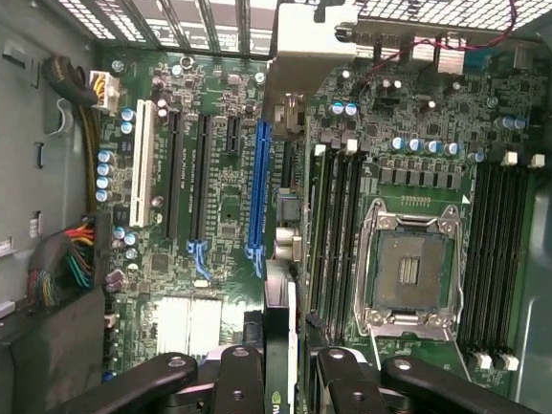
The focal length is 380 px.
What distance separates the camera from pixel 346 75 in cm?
26.0

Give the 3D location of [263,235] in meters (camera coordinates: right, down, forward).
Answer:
(-0.009, 0.021, 0.272)

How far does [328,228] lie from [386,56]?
12.4 centimetres

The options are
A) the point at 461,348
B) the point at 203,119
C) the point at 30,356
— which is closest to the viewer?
the point at 30,356

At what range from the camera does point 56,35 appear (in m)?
0.21

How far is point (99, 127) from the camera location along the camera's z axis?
25.9cm

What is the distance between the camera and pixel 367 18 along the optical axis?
0.23 meters

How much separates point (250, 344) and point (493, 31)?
9.61 inches

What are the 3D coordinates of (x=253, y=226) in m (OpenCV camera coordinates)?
(-0.016, 0.014, 0.269)

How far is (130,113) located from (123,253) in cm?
9.9

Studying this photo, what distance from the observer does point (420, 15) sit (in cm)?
22.6

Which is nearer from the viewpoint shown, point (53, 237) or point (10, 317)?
point (10, 317)

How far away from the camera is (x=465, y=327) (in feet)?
0.93

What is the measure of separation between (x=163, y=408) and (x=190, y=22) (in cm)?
20.1

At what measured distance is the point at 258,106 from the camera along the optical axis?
0.879 feet

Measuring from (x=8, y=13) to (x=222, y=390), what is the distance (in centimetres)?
19.2

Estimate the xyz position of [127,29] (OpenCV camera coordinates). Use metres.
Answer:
(-0.091, -0.110, 0.227)

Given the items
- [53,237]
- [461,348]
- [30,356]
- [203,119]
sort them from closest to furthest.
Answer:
[30,356], [53,237], [203,119], [461,348]

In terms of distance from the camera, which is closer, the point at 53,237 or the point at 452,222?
the point at 53,237

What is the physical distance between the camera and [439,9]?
21.7cm

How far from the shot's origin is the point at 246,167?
27.0 centimetres

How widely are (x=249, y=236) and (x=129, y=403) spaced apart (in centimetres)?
19.0
